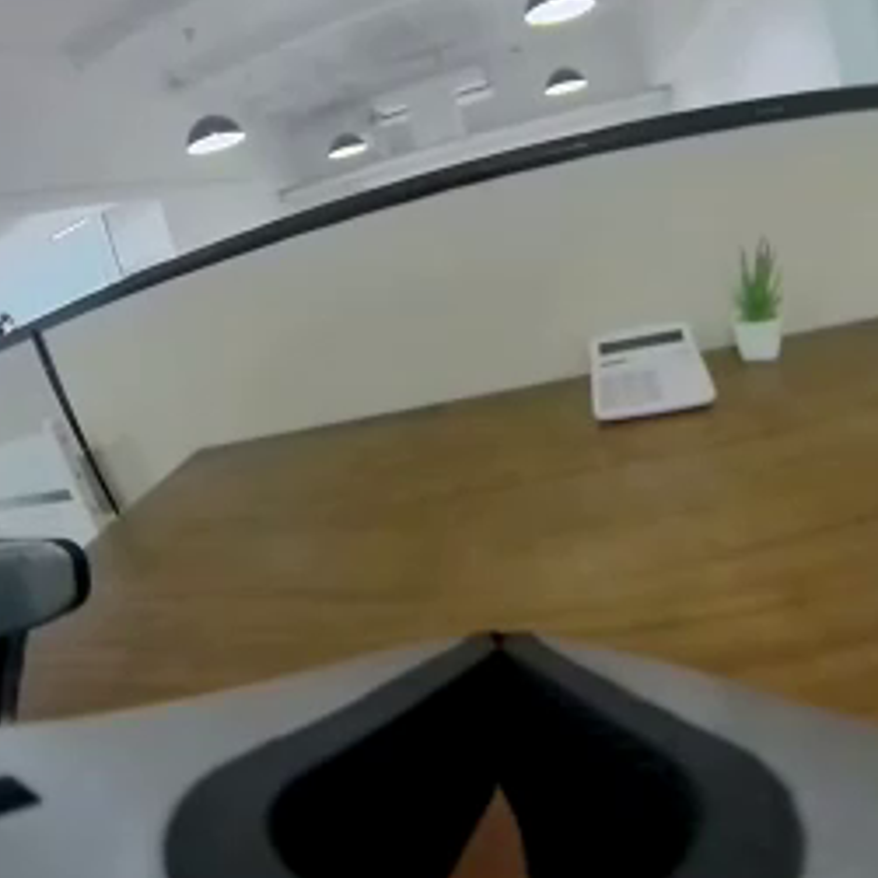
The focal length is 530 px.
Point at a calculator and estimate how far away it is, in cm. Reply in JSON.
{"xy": [648, 376], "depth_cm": 54.4}
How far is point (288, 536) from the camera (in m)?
0.450
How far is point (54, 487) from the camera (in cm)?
73.5
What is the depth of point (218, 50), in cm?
397.8
